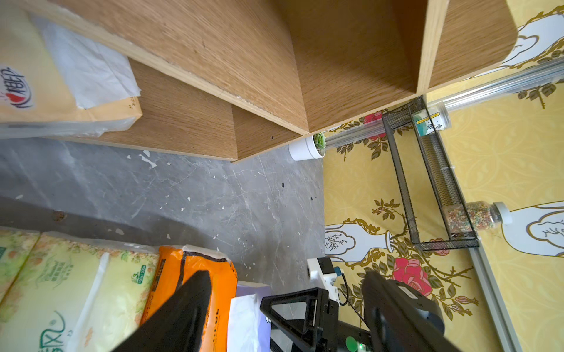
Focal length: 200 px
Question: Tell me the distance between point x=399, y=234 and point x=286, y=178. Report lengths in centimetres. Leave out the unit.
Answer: 41.5

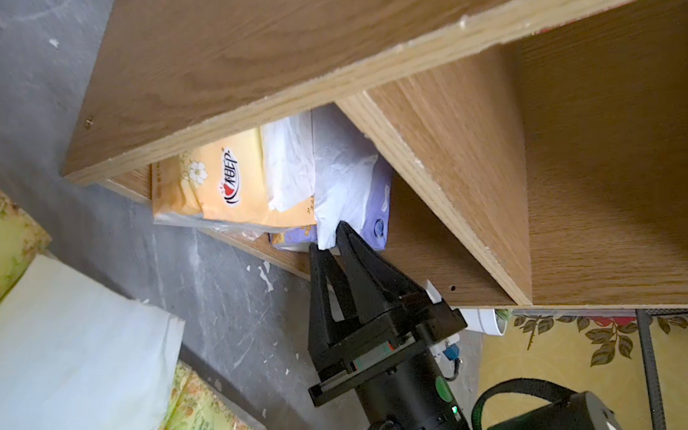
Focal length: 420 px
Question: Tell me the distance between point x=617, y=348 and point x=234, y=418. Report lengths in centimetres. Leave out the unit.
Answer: 85.1

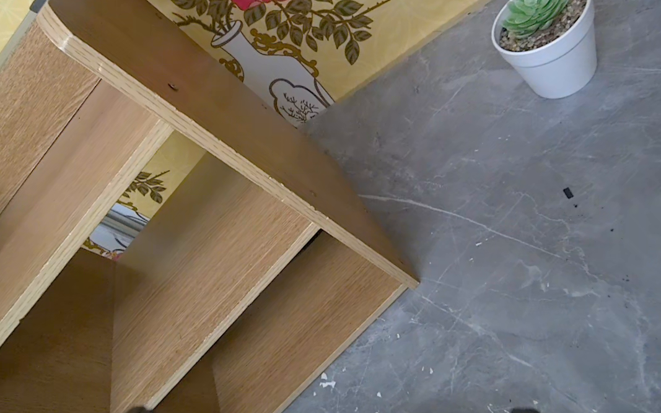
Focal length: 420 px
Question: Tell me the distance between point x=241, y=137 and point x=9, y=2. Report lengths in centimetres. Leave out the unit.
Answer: 48.8

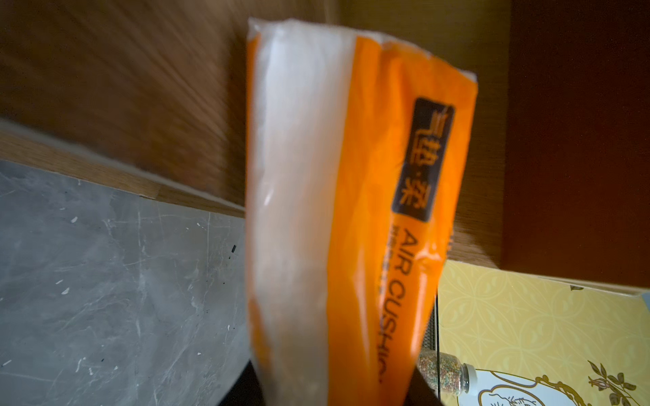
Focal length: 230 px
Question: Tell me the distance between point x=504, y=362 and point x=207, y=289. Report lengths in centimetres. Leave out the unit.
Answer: 68.5

